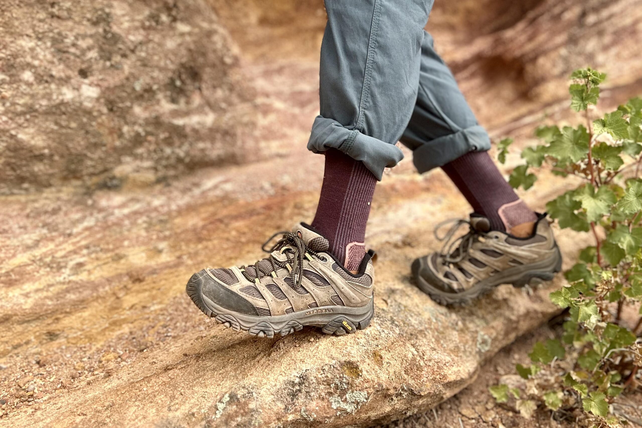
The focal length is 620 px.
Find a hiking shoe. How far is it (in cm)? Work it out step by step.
Pixel: (289, 290)
Endpoints: (187, 293), (371, 286)
Apparent span = sqrt((371 - 187)^2 + (293 - 286)^2) = 184 px
Real span ≈ 28.0 cm
Depth = focal length * real span / apparent span = 620 * 28.0 / 184 = 94.3 cm
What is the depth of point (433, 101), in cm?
111.1
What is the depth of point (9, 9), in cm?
123.2
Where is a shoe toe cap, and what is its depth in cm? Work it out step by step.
Pixel: (216, 295)
Endpoints: (187, 282), (258, 314)
Apparent span = sqrt((258 - 187)^2 + (314 - 282)^2) = 78 px
Real span ≈ 11.2 cm
Depth = focal length * real span / apparent span = 620 * 11.2 / 78 = 89.0 cm
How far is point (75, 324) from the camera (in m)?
1.144
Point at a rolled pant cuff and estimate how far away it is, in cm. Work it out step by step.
Pixel: (353, 145)
Endpoints: (312, 129), (398, 162)
Apparent span = sqrt((398 - 312)^2 + (162 - 129)^2) = 92 px
Real span ≈ 13.5 cm
Depth = focal length * real span / apparent span = 620 * 13.5 / 92 = 91.0 cm
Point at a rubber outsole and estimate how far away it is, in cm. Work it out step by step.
Pixel: (282, 322)
Endpoints: (194, 304), (369, 324)
Apparent span = sqrt((369 - 194)^2 + (324 - 304)^2) = 176 px
Real span ≈ 26.3 cm
Depth = focal length * real span / apparent span = 620 * 26.3 / 176 = 92.6 cm
